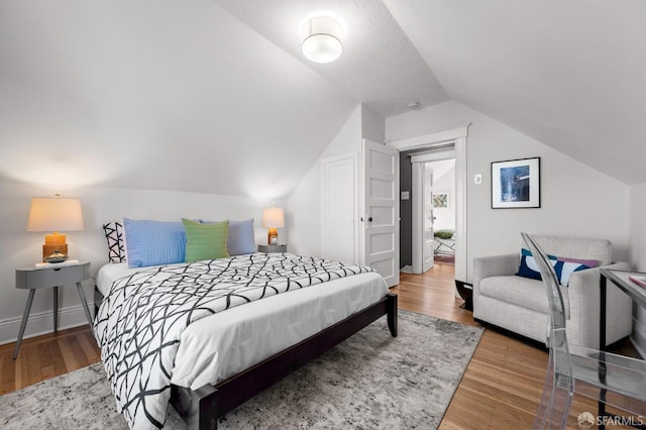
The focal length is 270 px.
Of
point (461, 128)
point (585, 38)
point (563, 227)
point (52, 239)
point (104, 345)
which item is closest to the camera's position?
point (585, 38)

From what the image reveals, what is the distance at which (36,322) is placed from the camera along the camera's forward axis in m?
2.40

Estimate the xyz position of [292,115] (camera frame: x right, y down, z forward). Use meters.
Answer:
(-0.38, -1.21, 3.33)

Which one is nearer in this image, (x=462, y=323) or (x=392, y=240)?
(x=462, y=323)

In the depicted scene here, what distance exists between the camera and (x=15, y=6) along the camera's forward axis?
1.60 m

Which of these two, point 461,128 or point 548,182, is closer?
point 548,182

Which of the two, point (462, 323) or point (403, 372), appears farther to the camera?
point (462, 323)

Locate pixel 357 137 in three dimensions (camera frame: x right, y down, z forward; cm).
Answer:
(48, -106, 376)

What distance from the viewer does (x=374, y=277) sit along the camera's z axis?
89.2 inches

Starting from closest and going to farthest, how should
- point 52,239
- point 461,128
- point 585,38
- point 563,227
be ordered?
point 585,38
point 52,239
point 563,227
point 461,128

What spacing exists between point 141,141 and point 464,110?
12.1ft

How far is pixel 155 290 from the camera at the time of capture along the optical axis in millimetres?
1652

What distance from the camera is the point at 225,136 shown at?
3.12 meters

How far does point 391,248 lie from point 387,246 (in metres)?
0.10

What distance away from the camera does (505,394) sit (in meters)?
1.60

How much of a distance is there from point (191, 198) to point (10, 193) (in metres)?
1.52

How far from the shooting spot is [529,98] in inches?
81.7

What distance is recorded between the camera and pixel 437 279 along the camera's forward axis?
446 centimetres

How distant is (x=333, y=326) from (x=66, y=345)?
223cm

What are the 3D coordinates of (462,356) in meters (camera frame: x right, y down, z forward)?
(1.03, 1.05, 2.02)

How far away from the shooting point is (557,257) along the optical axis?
8.22 feet

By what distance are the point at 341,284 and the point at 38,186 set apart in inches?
111

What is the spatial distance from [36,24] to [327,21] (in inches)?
73.9
